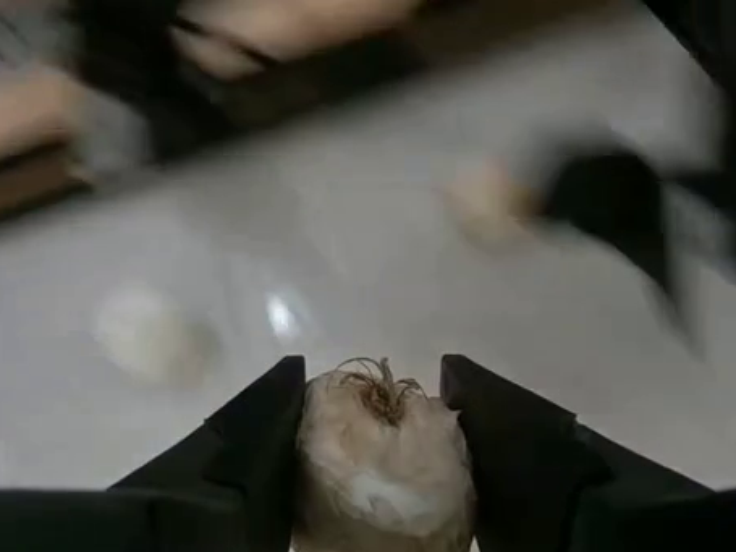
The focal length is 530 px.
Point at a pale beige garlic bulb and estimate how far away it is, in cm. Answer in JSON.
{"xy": [385, 467], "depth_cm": 8.0}
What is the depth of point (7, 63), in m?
0.45
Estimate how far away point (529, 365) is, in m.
0.28
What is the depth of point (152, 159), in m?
0.38
